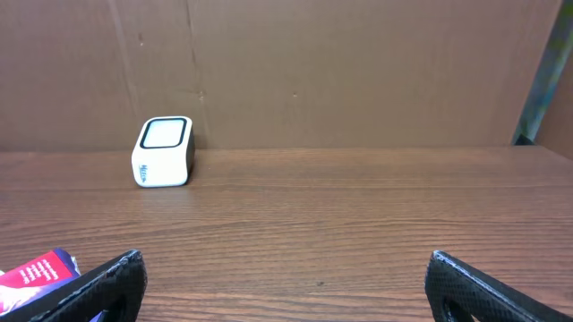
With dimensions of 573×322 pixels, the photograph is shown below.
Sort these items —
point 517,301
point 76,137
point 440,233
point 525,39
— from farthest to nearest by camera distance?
point 76,137 → point 525,39 → point 440,233 → point 517,301

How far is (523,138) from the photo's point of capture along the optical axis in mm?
630

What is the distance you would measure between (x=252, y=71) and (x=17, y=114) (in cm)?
52.5

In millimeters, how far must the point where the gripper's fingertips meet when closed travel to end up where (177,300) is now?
253

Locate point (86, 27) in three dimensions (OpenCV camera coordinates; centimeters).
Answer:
(-37.7, -25.3, 54.8)

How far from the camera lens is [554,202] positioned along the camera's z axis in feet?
1.438

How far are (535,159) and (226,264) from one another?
627 mm

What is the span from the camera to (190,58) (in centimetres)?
57.0

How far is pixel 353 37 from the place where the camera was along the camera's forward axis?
0.547 m

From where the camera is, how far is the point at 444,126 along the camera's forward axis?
24.41 inches

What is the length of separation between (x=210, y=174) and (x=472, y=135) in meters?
0.559

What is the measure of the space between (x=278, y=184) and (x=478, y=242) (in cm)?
29.6

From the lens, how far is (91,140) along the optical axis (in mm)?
649

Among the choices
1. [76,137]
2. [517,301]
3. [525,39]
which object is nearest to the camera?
[517,301]

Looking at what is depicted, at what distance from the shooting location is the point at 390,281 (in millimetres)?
311

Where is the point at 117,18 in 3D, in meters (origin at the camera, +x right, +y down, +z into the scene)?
(-0.312, -0.266, 0.541)

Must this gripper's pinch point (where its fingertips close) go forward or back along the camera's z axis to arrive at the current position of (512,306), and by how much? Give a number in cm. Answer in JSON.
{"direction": "back", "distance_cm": 3.4}

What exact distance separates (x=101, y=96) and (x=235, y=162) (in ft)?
1.042

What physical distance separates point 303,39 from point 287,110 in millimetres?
141

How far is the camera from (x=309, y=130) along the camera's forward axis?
62.9cm

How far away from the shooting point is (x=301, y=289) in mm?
304

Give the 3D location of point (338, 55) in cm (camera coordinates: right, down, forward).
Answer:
(10.7, -20.2, 56.2)

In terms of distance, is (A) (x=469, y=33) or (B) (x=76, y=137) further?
(B) (x=76, y=137)

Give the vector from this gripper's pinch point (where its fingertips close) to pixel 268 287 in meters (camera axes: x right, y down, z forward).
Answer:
(-0.017, 0.101, 0.213)

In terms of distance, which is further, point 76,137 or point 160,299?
point 76,137

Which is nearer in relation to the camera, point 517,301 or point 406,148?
point 517,301

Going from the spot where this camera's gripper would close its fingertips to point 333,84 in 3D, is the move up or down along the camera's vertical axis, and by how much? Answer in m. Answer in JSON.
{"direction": "up", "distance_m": 0.187}
